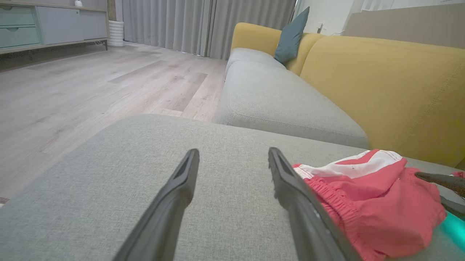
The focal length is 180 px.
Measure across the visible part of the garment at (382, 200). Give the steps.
True size ≈ 18.1 cm
Endpoints: (349, 157), (420, 250)
Size in the image = sqrt((420 - 349)^2 + (250 - 157)^2) = 117 px
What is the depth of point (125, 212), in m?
0.198
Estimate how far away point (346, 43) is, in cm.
99.2
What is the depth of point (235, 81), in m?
0.900
